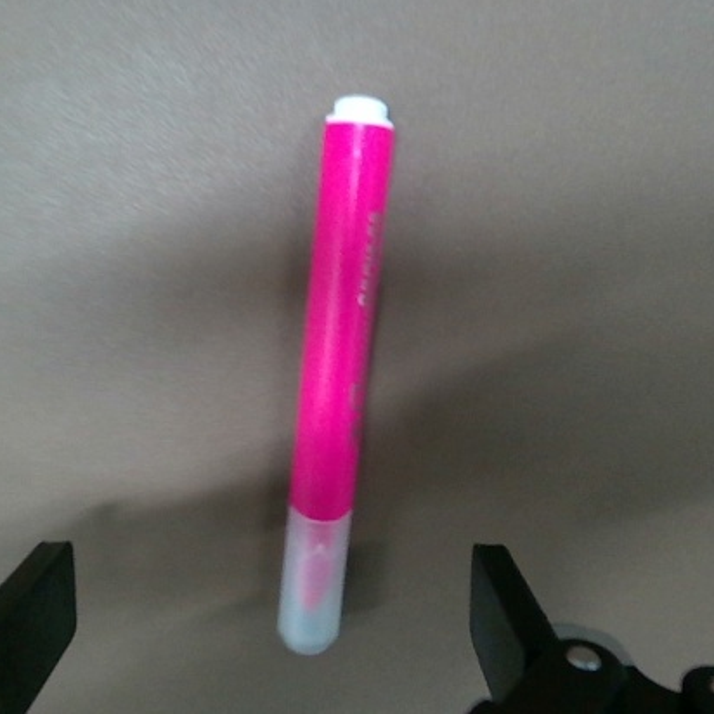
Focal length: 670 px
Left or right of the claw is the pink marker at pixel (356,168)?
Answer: Right
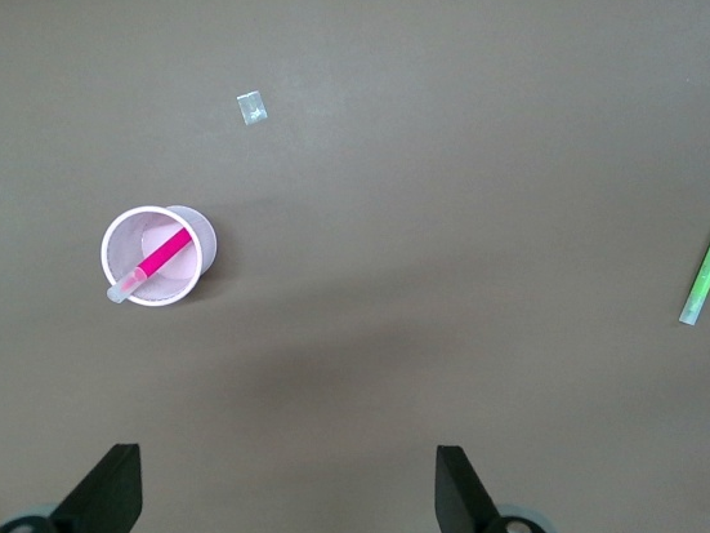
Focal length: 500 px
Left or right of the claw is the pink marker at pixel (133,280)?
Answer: Left
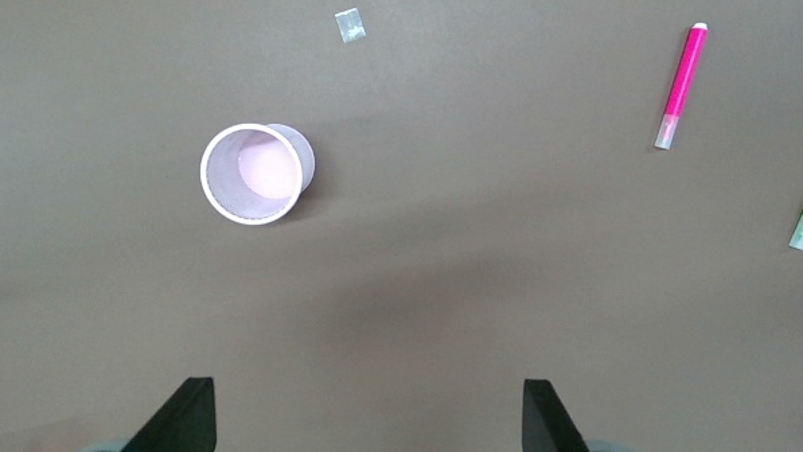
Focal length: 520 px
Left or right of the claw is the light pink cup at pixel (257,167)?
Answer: Left
